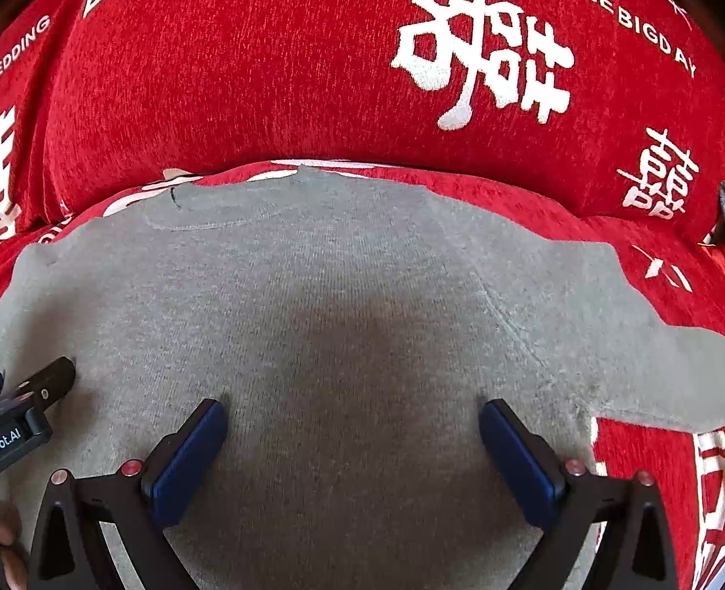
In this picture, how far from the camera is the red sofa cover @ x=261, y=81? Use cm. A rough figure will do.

21

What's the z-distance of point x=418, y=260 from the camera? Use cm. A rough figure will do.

18

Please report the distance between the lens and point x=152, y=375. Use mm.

116

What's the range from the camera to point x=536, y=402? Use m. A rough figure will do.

0.11

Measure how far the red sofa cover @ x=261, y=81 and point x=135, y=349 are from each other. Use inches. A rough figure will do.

9

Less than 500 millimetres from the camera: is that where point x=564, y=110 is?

yep

